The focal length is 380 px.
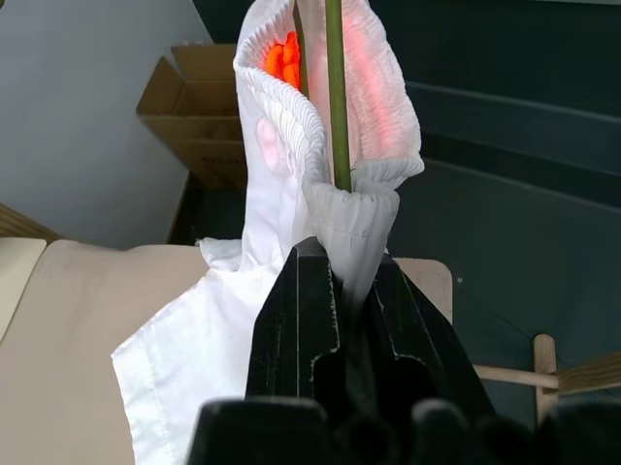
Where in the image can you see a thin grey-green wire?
(335, 97)

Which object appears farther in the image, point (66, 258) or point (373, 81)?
point (66, 258)

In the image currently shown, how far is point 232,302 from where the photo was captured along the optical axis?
1.081 feet

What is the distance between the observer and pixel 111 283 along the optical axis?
0.391 metres

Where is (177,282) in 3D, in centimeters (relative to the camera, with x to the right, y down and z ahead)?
(-12.5, 4.9, 37.0)

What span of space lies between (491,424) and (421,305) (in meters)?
0.021

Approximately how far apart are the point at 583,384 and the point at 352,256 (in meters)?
0.772

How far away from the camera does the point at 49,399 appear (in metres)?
0.346

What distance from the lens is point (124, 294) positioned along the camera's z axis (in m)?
0.380

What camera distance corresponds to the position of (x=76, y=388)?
34.4 cm

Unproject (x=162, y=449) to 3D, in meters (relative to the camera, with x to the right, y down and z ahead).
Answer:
(-0.114, 0.171, 0.300)

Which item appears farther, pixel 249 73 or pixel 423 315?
pixel 249 73

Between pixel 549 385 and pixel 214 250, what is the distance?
30.54 inches

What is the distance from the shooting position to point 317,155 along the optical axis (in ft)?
0.295

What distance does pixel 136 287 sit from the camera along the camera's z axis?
38.0cm

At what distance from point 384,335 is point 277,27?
12.2 cm

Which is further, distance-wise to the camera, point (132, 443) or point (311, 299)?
point (132, 443)

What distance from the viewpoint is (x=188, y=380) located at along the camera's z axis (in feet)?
1.050
